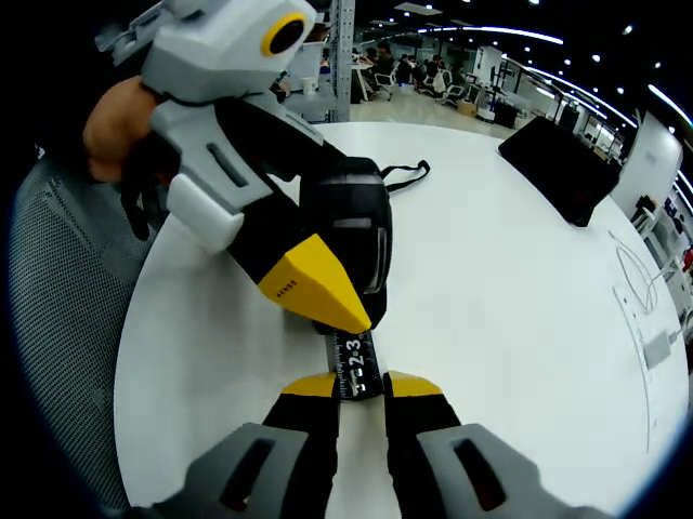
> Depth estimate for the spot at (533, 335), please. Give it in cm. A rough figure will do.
14 cm
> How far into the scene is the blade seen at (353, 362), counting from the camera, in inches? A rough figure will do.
5 in
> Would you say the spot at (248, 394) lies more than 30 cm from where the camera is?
No
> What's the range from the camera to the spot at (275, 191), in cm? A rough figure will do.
9 cm
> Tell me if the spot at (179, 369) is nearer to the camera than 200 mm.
Yes
